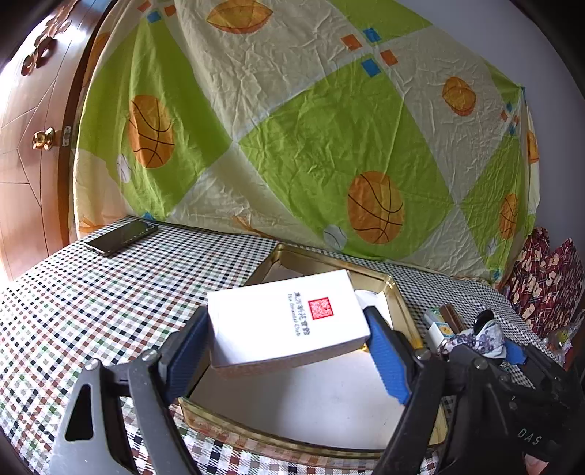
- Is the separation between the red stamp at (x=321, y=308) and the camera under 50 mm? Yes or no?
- no
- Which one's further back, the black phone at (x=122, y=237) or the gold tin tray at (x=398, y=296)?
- The black phone lies farther out.
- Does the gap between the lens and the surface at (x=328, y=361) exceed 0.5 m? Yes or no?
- no
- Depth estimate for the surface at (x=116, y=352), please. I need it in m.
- Close to 0.148 m.
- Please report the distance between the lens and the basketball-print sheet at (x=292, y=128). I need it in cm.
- About 37.6 cm.
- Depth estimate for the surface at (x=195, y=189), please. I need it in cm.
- Approximately 42.5 cm.
